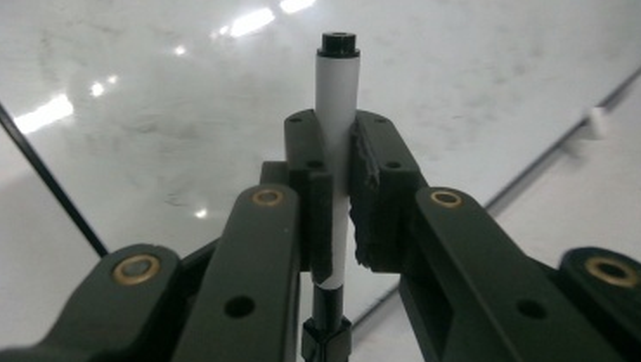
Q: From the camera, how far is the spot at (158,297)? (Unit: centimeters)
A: about 5.6 cm
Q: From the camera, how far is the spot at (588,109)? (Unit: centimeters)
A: about 25.6 cm
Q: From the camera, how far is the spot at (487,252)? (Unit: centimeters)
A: about 6.5 cm
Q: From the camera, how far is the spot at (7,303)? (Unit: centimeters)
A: about 19.3 cm
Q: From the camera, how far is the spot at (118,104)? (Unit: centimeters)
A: about 12.2 cm
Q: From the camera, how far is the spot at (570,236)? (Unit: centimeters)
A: about 24.7 cm
